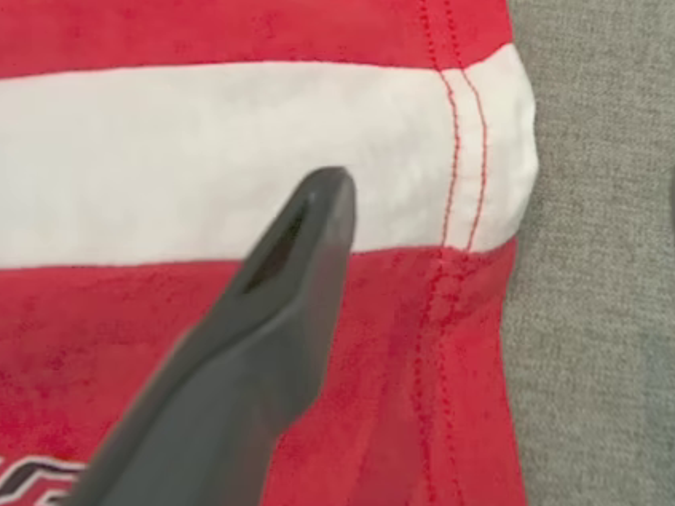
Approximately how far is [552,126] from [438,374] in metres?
0.062

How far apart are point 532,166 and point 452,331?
0.118ft

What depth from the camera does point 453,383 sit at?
155mm

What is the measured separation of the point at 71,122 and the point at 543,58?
4.08 inches

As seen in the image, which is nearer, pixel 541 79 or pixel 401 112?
pixel 401 112

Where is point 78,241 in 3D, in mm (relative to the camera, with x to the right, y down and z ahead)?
(-41, -2, 138)

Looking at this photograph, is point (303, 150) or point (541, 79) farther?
point (541, 79)

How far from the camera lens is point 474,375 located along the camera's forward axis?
0.156m

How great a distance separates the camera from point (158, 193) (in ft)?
0.461

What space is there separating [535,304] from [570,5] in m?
0.076

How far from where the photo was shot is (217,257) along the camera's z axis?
0.139m

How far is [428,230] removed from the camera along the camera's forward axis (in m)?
0.146

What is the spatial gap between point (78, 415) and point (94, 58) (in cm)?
6.2

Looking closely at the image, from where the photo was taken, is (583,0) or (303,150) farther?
(583,0)

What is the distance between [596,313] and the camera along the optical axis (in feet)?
0.532

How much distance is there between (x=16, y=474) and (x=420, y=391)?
0.222 feet

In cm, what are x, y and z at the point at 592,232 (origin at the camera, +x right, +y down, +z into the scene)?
(5.5, -0.4, 16.6)

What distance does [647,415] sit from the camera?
6.12 inches

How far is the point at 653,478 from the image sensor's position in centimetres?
15.3

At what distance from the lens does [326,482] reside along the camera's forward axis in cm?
14.9

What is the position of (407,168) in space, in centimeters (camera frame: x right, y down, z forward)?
(1.3, -1.5, 14.3)
